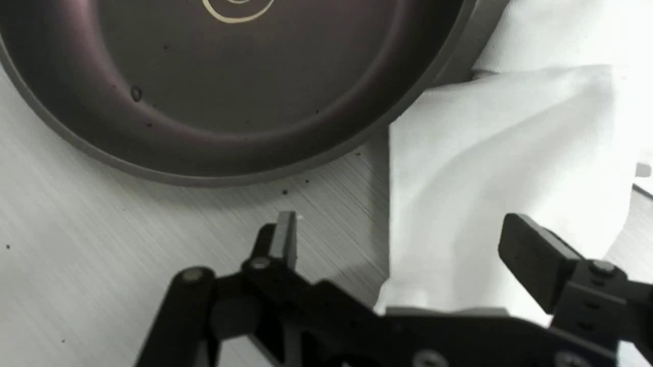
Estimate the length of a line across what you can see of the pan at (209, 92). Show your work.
Actual span ≈ 24.7 cm
Edge pixels: (20, 93), (420, 93)
Span in the image = 420 − 20 = 400 px
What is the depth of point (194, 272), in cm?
10.7
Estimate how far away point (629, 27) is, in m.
0.234
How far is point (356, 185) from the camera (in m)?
0.267
